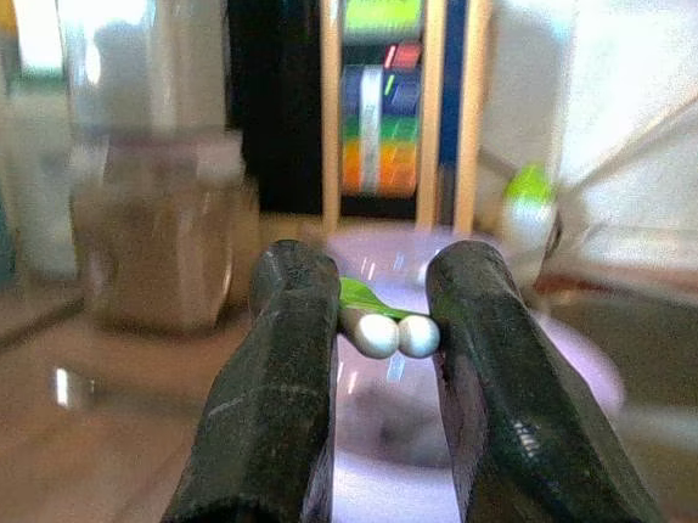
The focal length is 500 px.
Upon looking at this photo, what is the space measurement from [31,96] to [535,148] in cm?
52.3

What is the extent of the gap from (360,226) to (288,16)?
19.5 centimetres

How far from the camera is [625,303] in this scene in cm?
48.7

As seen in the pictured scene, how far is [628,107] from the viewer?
0.527m

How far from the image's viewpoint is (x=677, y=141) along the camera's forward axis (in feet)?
1.719

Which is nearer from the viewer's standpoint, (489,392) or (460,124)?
(489,392)

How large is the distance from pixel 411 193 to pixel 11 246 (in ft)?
1.300

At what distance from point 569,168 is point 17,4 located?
0.581 meters

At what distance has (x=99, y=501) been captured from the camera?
0.216 meters

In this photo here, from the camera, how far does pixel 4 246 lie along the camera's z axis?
0.469 meters

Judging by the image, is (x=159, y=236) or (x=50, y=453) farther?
(x=159, y=236)

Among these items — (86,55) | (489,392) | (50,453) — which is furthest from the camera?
(86,55)

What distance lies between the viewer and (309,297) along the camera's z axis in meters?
0.079

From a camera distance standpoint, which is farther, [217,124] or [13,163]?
[13,163]

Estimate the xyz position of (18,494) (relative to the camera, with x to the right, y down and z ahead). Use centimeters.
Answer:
(-14.8, 10.4, 21.9)

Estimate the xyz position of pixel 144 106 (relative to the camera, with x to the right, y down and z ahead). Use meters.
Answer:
(-0.137, -0.103, 0.322)

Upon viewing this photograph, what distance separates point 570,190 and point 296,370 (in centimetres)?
57.1

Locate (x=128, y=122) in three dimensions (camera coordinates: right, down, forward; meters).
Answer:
(-0.150, -0.094, 0.327)

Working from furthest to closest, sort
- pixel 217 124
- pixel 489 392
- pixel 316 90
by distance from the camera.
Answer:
pixel 316 90, pixel 217 124, pixel 489 392

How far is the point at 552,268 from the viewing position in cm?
52.6

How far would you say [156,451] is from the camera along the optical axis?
0.248 meters

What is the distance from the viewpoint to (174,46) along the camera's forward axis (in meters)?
0.320

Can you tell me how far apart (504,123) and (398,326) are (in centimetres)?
53.2
